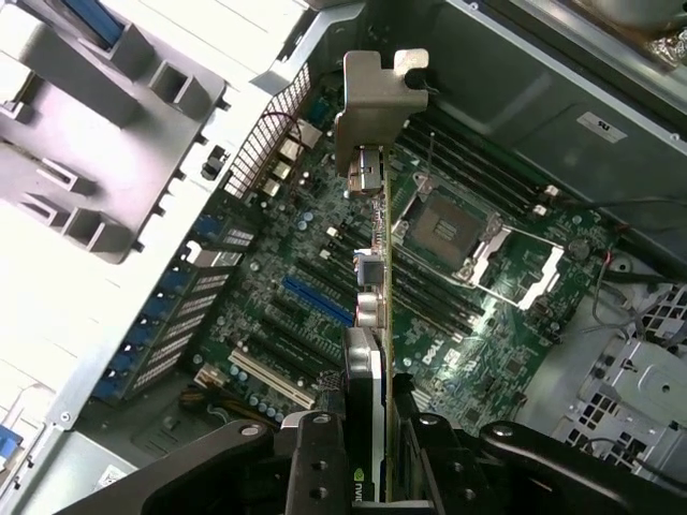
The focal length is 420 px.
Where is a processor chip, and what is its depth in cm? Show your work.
Pixel: (447, 230)
Edges: (421, 216), (472, 247)
Apparent span = sqrt((472 - 421)^2 + (247 - 216)^2) = 60 px
True span: about 5.5 cm
Distance = focal length * true span / apparent span = 420 * 5.5 / 60 = 38.5 cm
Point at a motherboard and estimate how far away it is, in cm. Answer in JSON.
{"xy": [497, 265], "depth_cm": 38.7}
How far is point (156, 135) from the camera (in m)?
0.400
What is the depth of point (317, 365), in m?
0.385
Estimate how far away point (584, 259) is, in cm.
38.6
